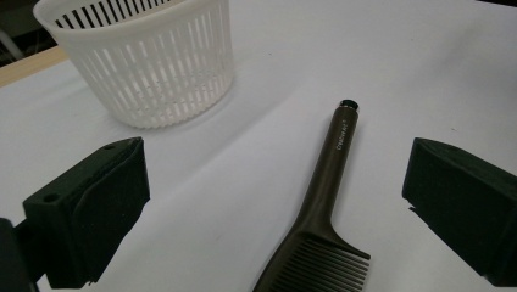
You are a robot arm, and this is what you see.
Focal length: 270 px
**Measure the width of the handle at (315, 214) from the image.**
Just about 1.7 cm.

**How far do you reckon the small white slatted basket at (148, 46) is from the dark comb at (316, 264)?**
I get 16.8 cm.

**Find the distance between the dark comb at (316, 264) and the camera.**
I'd say 14.3 cm.

